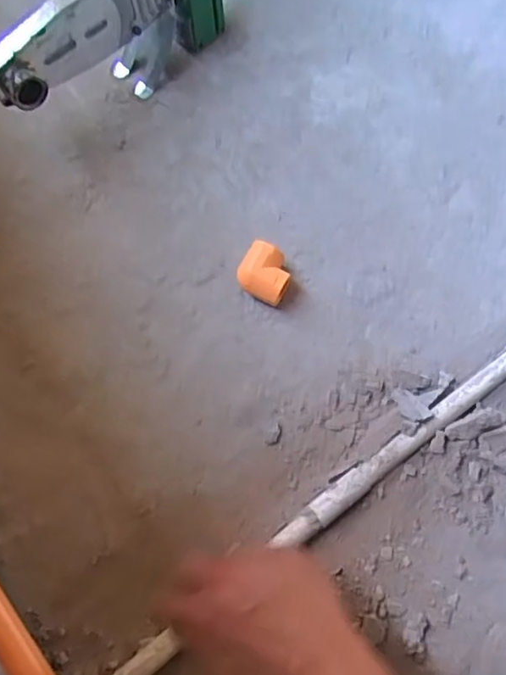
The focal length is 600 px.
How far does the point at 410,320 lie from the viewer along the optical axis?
1.941ft

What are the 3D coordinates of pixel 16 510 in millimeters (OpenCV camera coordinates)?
(-211, 154, 559)

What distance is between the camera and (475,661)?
0.496 meters

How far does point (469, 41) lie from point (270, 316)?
399mm

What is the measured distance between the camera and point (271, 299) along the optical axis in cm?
58.8

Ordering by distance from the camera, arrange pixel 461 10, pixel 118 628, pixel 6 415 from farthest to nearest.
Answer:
pixel 461 10
pixel 6 415
pixel 118 628

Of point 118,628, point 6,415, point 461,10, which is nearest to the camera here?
point 118,628

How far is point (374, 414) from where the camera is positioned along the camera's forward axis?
0.558m

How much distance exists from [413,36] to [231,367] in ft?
1.429

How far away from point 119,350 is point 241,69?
0.348 meters

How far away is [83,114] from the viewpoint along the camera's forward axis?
670 mm

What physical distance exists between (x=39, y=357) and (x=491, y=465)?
442mm

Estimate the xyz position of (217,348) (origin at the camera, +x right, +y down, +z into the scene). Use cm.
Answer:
(-3.4, 1.1, 59.0)

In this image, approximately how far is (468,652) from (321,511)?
0.164 metres

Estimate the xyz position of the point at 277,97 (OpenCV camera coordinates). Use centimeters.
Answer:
(2.8, -27.1, 66.8)

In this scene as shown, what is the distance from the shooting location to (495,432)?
548 mm

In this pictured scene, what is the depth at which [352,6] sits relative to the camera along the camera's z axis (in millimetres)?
694

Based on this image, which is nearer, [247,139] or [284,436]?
[284,436]

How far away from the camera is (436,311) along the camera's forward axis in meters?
0.594

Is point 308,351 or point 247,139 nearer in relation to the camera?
point 308,351

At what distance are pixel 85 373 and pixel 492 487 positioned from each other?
397 millimetres

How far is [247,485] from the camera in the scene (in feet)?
1.832

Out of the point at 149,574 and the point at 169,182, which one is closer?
the point at 149,574
